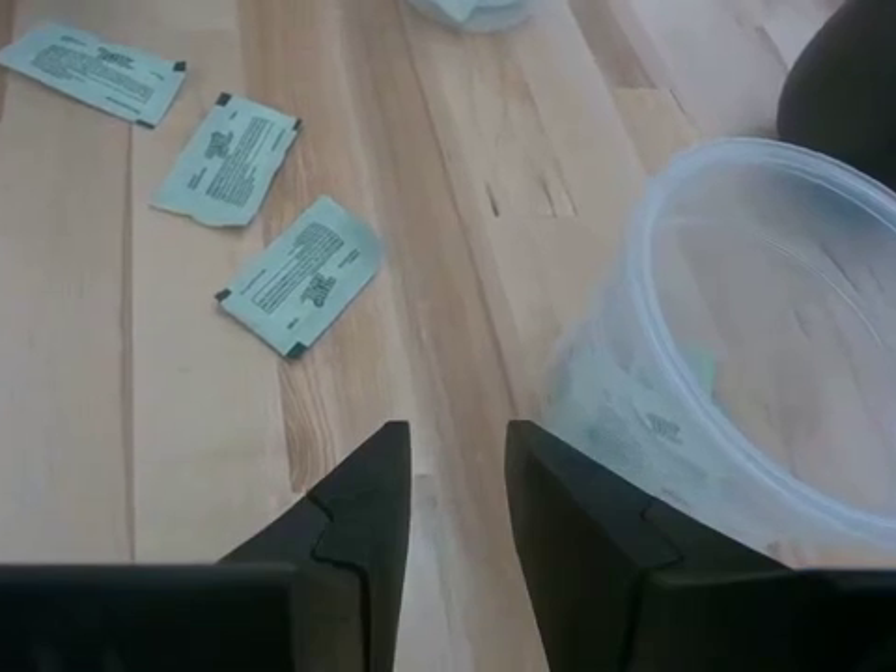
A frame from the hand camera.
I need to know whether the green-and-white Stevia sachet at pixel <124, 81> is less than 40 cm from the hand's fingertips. yes
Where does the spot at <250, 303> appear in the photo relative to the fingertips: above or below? above
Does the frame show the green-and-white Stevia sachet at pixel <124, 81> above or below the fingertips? above
